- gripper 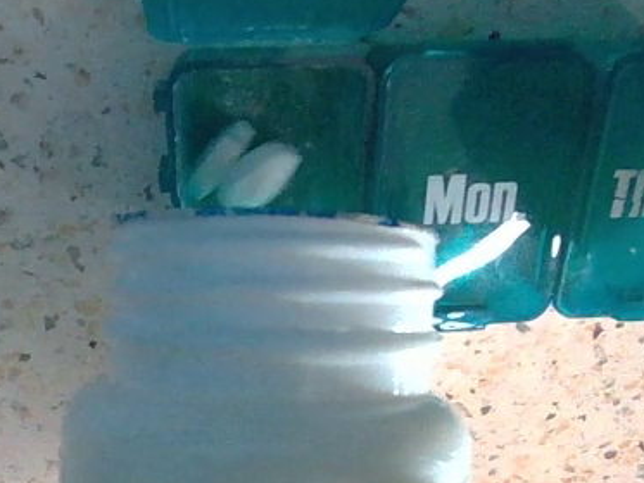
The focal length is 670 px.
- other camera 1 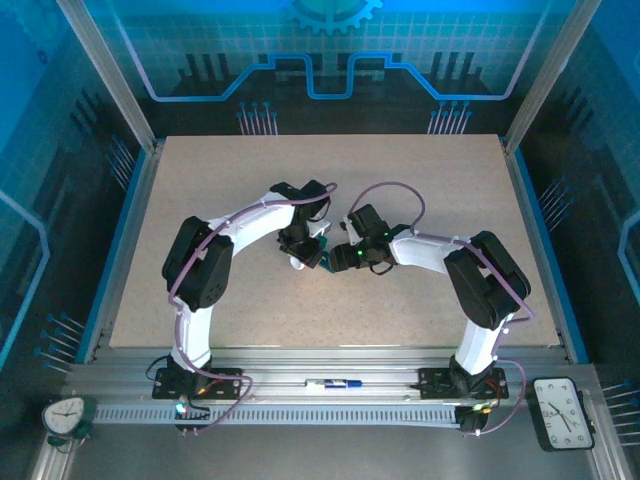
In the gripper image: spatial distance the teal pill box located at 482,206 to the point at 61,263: 6.9cm
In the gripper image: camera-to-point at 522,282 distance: 10.3cm
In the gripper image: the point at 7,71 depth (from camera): 10.1cm
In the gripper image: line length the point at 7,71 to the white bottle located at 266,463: 7.8cm
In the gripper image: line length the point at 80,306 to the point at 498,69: 7.7cm
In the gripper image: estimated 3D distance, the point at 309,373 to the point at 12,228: 7.4cm
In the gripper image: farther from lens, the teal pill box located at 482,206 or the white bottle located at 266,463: the teal pill box
